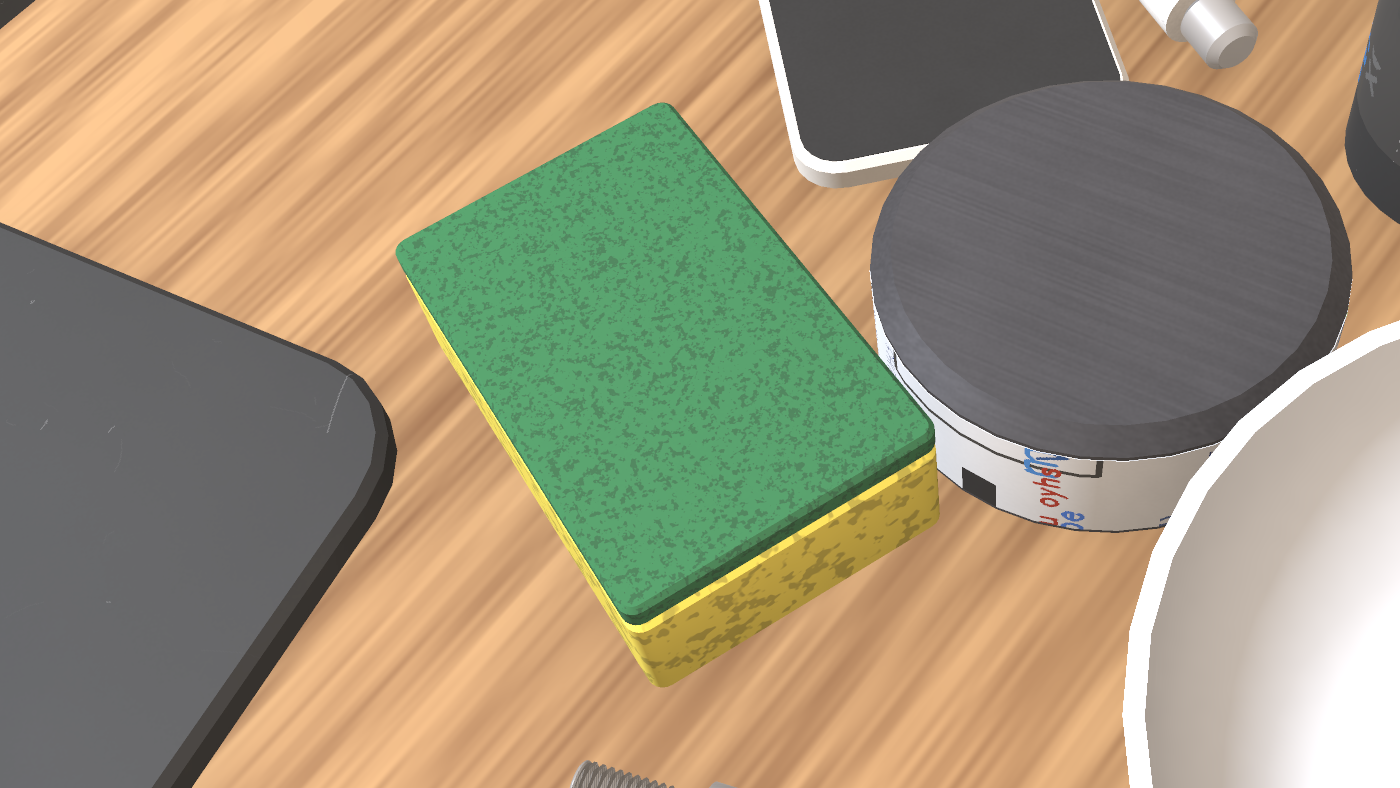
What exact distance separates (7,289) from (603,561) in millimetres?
168

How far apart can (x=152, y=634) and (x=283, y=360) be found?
0.063m

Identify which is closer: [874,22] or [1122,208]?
[1122,208]

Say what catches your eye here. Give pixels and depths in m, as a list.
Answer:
- sponge [674, 389]: 0.302 m

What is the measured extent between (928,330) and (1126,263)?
0.123 feet

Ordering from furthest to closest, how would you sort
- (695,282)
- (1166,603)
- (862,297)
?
1. (862,297)
2. (695,282)
3. (1166,603)

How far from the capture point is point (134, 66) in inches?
16.43

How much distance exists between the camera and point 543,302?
31.6cm

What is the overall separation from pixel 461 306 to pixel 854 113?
100 millimetres

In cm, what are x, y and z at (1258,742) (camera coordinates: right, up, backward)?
(8.9, -5.6, -27.1)

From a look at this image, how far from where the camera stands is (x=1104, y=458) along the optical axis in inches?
11.23

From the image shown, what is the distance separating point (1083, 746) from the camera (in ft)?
0.953

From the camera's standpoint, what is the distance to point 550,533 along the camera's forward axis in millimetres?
329

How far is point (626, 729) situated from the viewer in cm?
30.5

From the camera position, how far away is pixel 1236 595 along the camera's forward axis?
0.271m

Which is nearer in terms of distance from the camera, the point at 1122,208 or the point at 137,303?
the point at 1122,208

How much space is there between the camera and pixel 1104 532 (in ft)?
1.022

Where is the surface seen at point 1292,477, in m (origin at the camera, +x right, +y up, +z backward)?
(0.095, -0.013, -0.271)
